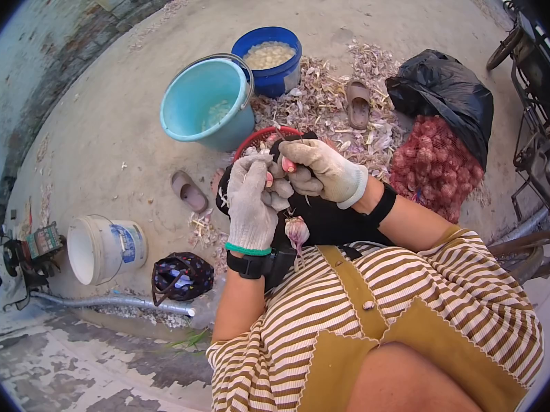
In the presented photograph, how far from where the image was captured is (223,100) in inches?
33.38

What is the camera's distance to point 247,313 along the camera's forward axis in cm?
28.3

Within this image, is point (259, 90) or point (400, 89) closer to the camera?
point (400, 89)

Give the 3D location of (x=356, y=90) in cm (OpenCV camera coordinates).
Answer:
(33.6, -47.3, 72.7)

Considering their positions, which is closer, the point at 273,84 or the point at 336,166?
the point at 336,166

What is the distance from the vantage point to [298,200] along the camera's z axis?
0.418 meters

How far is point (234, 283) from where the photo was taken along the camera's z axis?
0.947 feet

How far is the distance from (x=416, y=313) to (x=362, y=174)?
188 millimetres

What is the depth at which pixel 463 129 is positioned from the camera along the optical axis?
18.16 inches

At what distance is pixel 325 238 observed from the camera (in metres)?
0.409

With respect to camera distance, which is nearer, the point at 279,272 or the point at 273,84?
the point at 279,272

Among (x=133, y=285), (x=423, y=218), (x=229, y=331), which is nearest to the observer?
(x=423, y=218)

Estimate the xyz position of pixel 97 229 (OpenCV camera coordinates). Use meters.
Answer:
(-0.707, 0.092, 0.619)

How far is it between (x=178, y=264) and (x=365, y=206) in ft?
2.350

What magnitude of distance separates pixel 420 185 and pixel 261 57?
0.784m

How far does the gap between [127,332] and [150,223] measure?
0.734 metres

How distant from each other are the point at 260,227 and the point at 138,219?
0.957 m

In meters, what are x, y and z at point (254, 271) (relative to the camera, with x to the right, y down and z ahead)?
(-0.029, 0.094, 0.293)

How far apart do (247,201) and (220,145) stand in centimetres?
57.2

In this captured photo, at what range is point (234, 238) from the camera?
0.286m

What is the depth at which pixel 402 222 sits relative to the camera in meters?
0.262

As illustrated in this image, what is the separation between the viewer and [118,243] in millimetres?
716

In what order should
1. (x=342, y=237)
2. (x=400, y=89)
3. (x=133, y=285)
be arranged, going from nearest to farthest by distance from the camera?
(x=342, y=237) → (x=400, y=89) → (x=133, y=285)
